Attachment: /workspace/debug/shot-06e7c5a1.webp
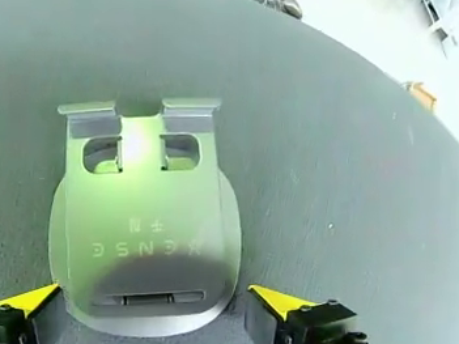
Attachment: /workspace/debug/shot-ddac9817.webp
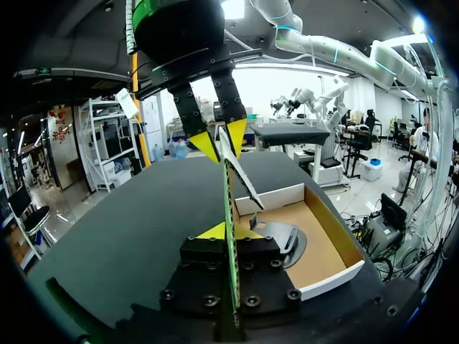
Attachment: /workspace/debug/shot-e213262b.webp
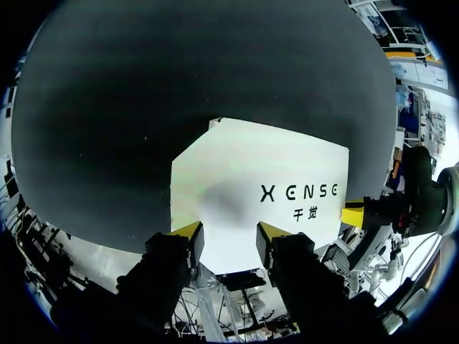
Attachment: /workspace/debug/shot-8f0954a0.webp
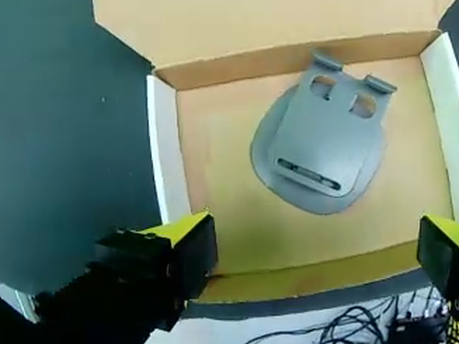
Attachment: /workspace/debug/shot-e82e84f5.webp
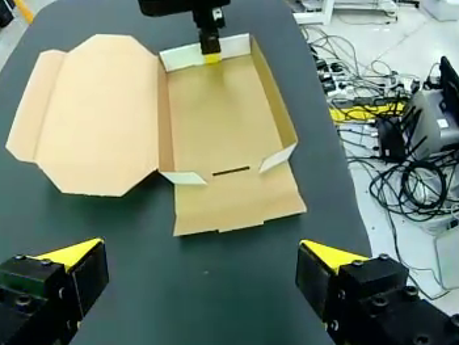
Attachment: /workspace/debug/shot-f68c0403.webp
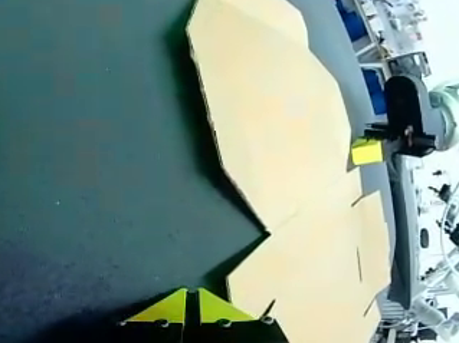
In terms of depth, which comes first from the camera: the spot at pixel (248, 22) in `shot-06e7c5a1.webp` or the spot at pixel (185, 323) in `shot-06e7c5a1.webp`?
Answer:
spot at pixel (185, 323) in `shot-06e7c5a1.webp`
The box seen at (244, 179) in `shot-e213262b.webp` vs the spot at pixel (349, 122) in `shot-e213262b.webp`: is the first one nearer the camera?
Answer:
yes
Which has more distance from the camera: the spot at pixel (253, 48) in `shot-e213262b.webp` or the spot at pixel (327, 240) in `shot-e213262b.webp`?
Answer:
spot at pixel (327, 240) in `shot-e213262b.webp`
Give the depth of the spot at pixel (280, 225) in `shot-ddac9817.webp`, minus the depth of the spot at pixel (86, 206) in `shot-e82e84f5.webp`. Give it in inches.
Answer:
-5
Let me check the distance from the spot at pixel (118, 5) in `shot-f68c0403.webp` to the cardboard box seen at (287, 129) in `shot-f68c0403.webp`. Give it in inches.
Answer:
5
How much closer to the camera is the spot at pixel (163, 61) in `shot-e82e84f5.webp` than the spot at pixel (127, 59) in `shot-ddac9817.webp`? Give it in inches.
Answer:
80
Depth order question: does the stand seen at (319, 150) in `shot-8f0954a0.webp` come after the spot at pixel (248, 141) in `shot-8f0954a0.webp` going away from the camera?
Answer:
no
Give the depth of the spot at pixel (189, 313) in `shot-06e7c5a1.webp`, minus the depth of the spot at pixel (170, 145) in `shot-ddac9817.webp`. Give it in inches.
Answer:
-153
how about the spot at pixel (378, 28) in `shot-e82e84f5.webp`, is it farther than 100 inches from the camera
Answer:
no
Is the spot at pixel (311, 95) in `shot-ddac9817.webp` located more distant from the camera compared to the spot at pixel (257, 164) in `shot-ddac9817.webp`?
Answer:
yes
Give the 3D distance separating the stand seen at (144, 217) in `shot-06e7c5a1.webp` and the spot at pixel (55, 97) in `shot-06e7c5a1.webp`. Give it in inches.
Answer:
3
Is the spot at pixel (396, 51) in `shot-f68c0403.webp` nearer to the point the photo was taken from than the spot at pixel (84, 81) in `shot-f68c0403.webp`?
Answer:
no
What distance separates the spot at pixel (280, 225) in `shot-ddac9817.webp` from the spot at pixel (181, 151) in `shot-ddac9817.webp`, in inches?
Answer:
153
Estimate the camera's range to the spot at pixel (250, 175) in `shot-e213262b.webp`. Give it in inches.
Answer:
5
